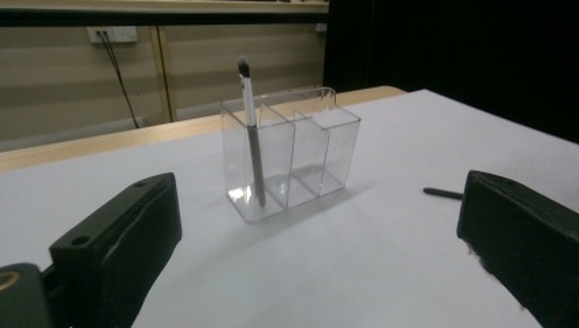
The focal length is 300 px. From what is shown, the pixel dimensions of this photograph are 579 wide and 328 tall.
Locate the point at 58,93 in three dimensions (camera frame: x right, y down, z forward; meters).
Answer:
(-0.904, -0.274, 1.143)

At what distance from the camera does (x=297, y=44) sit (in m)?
1.763

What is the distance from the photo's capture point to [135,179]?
0.323 m

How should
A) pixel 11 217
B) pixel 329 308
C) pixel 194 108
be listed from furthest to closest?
pixel 194 108
pixel 11 217
pixel 329 308

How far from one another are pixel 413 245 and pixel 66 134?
1.440 meters

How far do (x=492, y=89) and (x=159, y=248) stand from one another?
122.3 centimetres

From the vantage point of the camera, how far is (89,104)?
1.230m

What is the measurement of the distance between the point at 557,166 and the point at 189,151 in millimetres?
517

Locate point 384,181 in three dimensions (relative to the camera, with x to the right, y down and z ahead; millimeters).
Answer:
(115, 21, 361)

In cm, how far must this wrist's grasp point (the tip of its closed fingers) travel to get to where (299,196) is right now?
18.8

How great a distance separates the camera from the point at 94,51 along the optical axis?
3.790 feet

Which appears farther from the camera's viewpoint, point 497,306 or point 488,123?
point 488,123

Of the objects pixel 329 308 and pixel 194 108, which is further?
pixel 194 108

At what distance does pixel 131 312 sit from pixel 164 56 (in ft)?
4.839

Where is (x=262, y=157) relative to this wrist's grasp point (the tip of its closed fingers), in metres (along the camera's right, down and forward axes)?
(-0.032, -0.013, 0.133)

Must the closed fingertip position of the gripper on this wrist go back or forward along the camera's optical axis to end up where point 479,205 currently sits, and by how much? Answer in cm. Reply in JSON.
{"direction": "back", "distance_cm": 3.3}

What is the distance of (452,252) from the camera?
0.892 ft

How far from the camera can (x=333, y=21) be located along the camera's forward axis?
1357 millimetres

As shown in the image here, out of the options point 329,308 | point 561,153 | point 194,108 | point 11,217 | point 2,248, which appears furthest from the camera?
point 194,108

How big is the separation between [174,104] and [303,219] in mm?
1362

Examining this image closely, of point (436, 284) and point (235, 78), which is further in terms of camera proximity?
point (235, 78)

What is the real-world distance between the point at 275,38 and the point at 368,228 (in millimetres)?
1570

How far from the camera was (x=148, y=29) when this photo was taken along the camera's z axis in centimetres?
124.4

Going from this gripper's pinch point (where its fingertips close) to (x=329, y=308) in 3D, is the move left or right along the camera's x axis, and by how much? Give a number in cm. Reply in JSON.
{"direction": "right", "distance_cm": 1.9}

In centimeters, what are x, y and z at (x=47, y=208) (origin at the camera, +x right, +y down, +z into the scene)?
(-22.9, 4.2, 27.7)

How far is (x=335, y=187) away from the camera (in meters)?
0.329

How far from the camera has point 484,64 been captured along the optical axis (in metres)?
1.019
